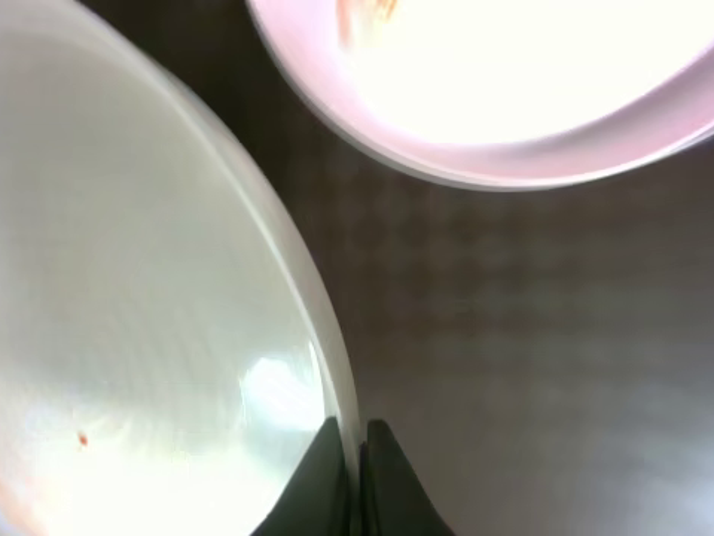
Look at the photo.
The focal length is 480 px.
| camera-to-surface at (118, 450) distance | 13.1 centimetres |
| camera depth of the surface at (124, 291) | 12.0 centimetres |
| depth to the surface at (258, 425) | 10.9 centimetres |
